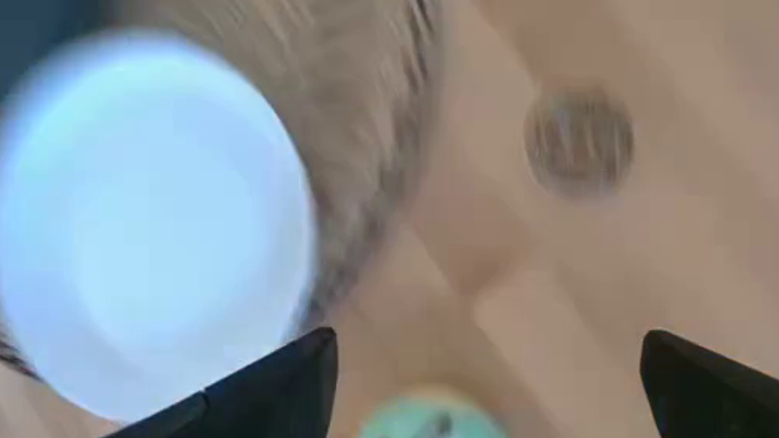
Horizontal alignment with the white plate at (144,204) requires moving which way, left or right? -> Left.
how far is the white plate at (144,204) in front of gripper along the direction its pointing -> Roughly 17.6 centimeters.
